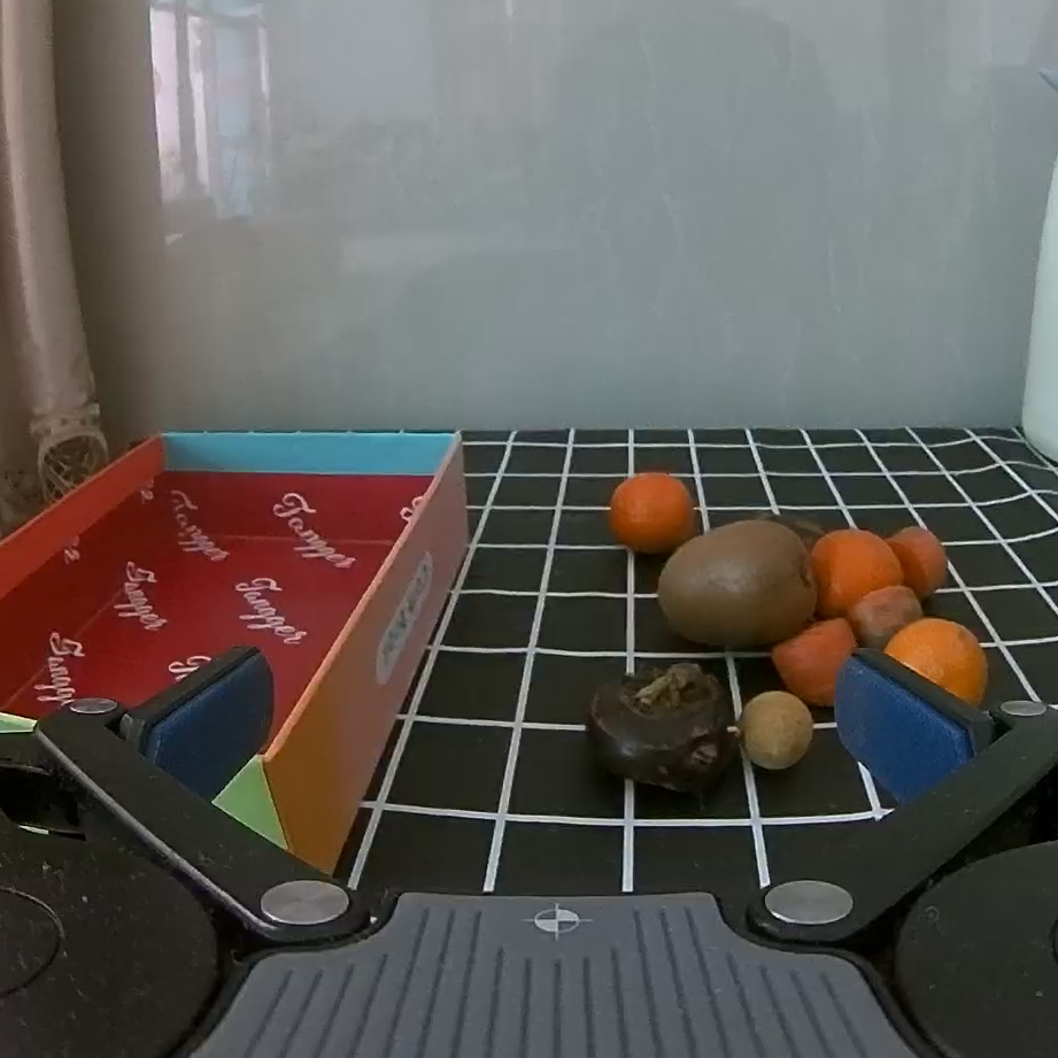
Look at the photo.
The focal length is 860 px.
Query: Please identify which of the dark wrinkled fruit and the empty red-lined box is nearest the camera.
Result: dark wrinkled fruit
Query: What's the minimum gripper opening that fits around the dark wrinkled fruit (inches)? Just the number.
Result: 1.7
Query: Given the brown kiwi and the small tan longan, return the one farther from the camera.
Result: brown kiwi
